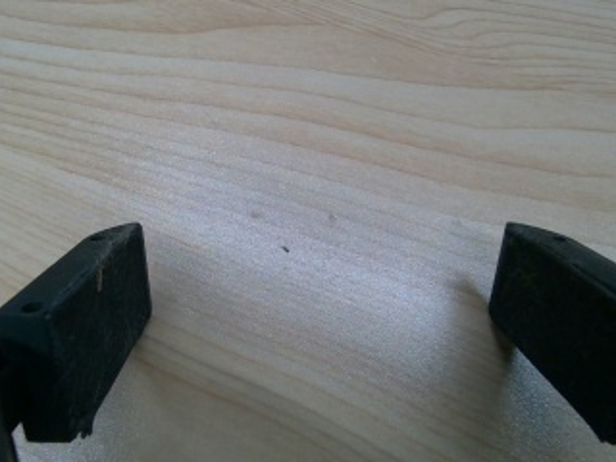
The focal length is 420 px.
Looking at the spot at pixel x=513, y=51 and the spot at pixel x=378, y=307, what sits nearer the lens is the spot at pixel x=378, y=307.
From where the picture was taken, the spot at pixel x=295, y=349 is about 9.7 centimetres away.
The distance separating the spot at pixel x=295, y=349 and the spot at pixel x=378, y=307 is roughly 2.3 centimetres.
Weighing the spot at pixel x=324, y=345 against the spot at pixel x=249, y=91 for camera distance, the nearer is the spot at pixel x=324, y=345.
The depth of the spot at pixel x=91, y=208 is 11.1 centimetres.
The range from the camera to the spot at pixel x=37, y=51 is 13.8 centimetres.
